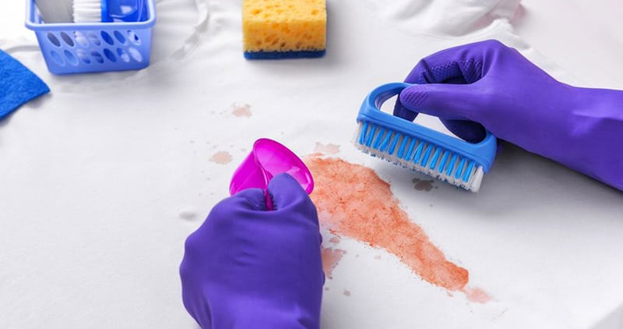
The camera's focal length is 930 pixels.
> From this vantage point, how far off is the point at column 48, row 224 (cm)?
Approx. 83.4 centimeters.
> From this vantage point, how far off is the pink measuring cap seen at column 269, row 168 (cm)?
Approx. 83.3 centimeters.
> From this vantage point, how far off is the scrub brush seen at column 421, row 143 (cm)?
Approx. 84.9 centimeters.
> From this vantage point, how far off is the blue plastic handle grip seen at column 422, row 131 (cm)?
Approx. 84.1 centimeters.
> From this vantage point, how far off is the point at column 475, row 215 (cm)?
Approx. 84.8 centimeters.
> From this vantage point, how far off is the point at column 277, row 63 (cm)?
Approx. 98.3 centimeters.
